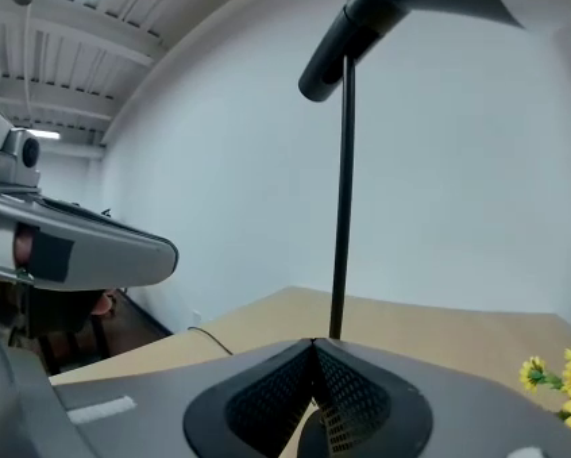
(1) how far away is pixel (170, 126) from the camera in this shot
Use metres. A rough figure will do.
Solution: 1.42m
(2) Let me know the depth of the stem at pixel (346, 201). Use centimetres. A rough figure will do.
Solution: 16cm
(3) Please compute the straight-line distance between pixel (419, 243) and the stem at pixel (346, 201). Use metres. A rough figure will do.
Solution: 0.53m
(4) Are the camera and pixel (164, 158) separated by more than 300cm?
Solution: no
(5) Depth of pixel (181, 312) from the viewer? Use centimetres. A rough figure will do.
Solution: 138cm
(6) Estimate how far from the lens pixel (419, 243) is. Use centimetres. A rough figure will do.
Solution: 54cm
